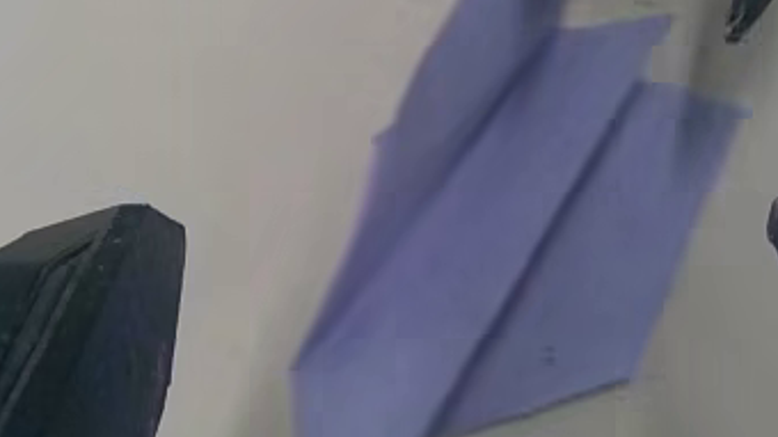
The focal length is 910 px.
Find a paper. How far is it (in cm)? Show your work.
Position in the image: (541, 184)
Endpoints: (348, 249), (633, 368)
Apparent size = sqrt((633 - 348)^2 + (368 - 249)^2) = 309 px
Real size ≈ 6.9 cm
Distance from the camera = focal length * real size / apparent size = 910 * 6.9 / 309 = 20.3 cm
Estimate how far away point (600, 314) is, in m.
0.188
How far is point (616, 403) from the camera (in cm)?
17.5
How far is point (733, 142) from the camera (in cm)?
21.1
